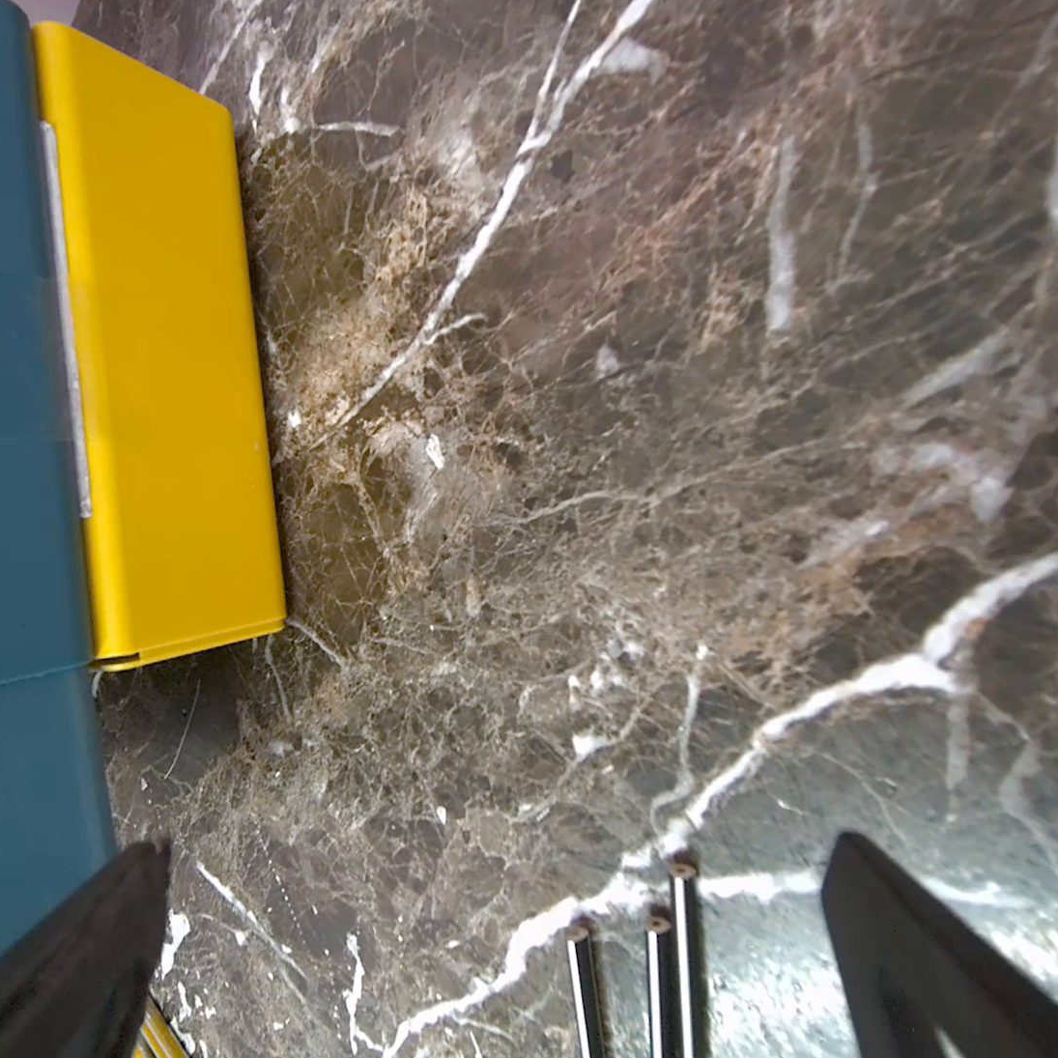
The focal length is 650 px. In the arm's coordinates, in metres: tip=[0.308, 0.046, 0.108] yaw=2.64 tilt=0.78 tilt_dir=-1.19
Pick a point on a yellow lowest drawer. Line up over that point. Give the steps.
Yellow lowest drawer: at (137, 139)
Where the gripper would land: (708, 714)
Gap right in the picture ≈ -0.189 m
Gap up in the picture ≈ 0.176 m
Picture right, in the arm's axes = (cos(yaw), sin(yaw)) = (cos(2.64), sin(2.64)) = (-0.877, 0.481)
Picture up, in the arm's axes = (-sin(yaw), cos(yaw)) = (-0.481, -0.877)
Move = gap right × picture right + gap up × picture up = -0.189 × (-0.877, 0.481) + 0.176 × (-0.481, -0.877) = (0.081, -0.245) m
Goal = tip + move = (0.308, 0.046) + (0.081, -0.245) = (0.389, -0.199) m
Length of the move = √(0.081² + (-0.245)²) = 0.258 m
Lined up already (within 0.02 m)? 0.258 ≥ 0.02, so no
